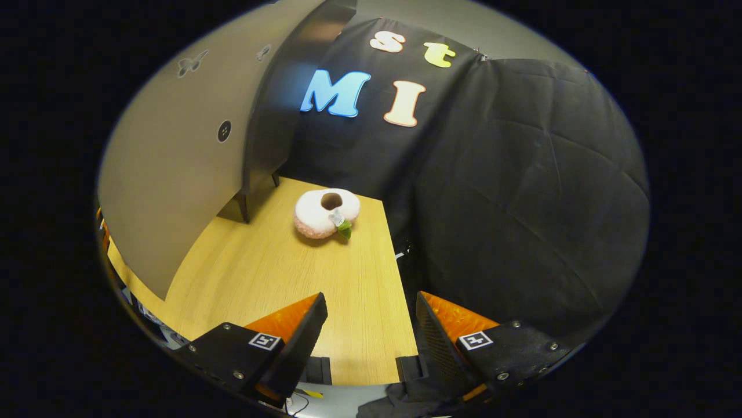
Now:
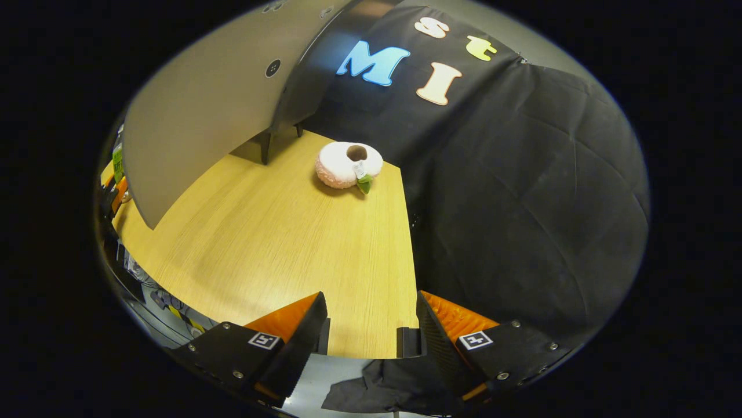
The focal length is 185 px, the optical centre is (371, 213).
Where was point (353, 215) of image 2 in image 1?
[338, 262]
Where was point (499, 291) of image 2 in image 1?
[502, 304]
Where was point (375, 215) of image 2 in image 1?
[361, 258]
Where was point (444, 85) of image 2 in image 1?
[410, 104]
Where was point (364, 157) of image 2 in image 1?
[339, 203]
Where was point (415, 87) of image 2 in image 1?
[382, 112]
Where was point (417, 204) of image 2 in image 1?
[407, 231]
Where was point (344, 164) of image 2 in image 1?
[320, 215]
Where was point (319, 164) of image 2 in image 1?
[296, 219]
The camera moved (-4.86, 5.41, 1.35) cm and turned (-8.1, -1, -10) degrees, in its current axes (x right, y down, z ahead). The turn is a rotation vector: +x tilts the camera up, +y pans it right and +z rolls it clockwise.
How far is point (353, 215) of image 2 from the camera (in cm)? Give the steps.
In image 1: (338, 262)
Lens distortion: too large to triangulate
Depth ≈ 45.3 cm
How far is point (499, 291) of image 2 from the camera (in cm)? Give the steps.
In image 1: (502, 304)
Lens distortion: too large to triangulate
Depth ≈ 47.7 cm
